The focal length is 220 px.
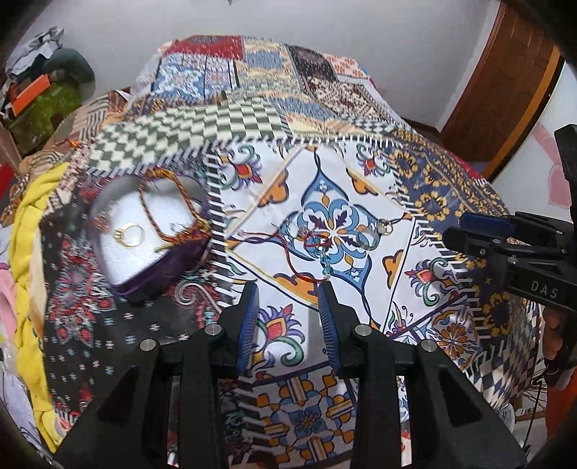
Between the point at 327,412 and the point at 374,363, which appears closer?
the point at 374,363

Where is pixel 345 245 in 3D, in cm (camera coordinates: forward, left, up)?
(18.9, -4.9, -1.1)

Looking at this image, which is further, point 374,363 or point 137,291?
point 137,291

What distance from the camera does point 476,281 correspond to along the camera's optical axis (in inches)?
5.59

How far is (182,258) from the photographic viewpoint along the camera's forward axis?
13.7cm

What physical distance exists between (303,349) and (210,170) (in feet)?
0.563

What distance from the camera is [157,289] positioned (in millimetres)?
130

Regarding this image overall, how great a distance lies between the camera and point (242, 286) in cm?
15.0

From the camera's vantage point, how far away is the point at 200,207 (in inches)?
5.66

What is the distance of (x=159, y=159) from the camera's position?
193 mm

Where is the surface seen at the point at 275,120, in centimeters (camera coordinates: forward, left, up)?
(23.5, 1.6, 13.1)

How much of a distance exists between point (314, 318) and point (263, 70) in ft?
1.958

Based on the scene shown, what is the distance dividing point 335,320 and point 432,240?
16.1cm

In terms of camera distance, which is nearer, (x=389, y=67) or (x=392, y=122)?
(x=392, y=122)

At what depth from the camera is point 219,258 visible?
0.518ft

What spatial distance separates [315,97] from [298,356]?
1.820ft

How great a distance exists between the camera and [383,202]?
220 millimetres

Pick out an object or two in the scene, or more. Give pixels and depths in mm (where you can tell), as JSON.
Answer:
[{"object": "braided cord", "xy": [170, 213]}, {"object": "purple heart-shaped box", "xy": [144, 231], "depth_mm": 137}]
